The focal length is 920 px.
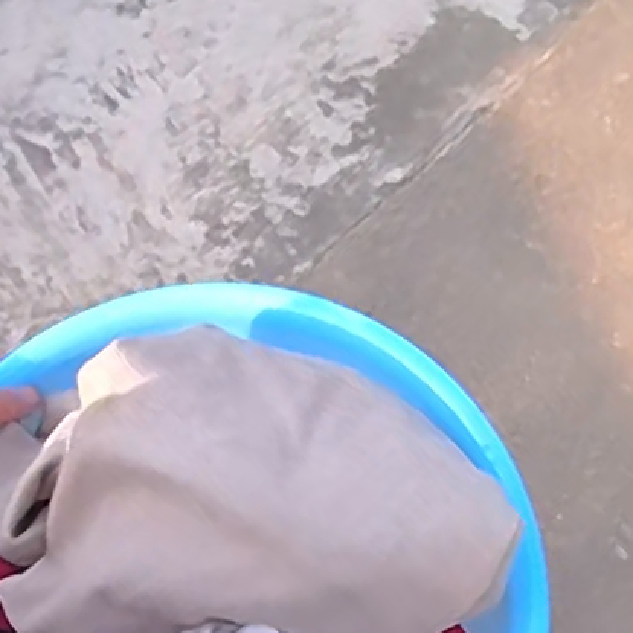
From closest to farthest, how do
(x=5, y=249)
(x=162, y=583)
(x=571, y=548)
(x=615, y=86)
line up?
(x=162, y=583), (x=571, y=548), (x=5, y=249), (x=615, y=86)

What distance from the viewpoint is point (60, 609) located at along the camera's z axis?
41.4 centimetres

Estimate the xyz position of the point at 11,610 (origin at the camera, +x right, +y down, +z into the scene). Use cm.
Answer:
(-14.8, 14.2, 42.8)

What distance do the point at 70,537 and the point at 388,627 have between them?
160 millimetres

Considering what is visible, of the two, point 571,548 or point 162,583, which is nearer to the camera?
point 162,583

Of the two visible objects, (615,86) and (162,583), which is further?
(615,86)

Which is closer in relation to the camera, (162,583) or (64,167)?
(162,583)

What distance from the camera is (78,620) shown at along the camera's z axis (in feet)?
1.343

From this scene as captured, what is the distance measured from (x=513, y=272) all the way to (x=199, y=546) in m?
1.469

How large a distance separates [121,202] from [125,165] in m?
0.092

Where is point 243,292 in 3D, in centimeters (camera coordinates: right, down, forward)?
(-4.2, -1.2, 53.3)

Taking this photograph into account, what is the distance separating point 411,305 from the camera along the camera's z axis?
172.5cm

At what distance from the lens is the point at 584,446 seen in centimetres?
156.8

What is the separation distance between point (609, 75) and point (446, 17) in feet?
1.267

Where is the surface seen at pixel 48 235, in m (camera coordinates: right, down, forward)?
(-0.527, -0.151, 1.836)

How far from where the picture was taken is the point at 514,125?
6.582 feet

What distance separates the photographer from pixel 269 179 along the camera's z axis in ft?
6.290

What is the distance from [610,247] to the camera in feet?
5.976

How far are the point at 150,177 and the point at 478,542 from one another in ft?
5.293

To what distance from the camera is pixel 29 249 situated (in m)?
1.836

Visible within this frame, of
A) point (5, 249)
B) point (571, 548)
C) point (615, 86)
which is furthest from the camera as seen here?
point (615, 86)

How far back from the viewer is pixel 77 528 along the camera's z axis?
1.432ft

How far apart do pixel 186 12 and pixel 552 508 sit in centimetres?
138.6
